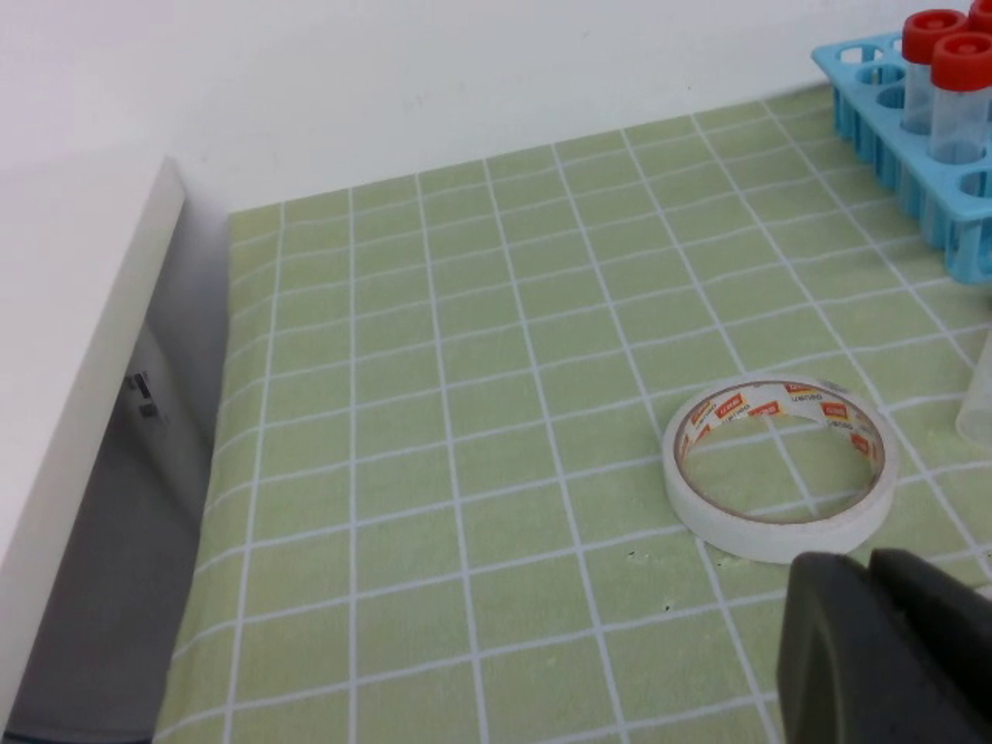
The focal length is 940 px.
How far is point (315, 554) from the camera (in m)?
0.427
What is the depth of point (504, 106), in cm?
67.9
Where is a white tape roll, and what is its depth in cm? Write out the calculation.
Position in the image: (755, 538)
Edge pixels: (664, 468), (898, 468)
Apparent size = 898 - 664 = 234 px
Physical size ~ 9.4 cm
Depth = focal length * physical size / apparent size = 940 * 9.4 / 234 = 37.8 cm
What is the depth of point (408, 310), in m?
0.568
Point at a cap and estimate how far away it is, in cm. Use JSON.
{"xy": [963, 55], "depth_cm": 46.2}
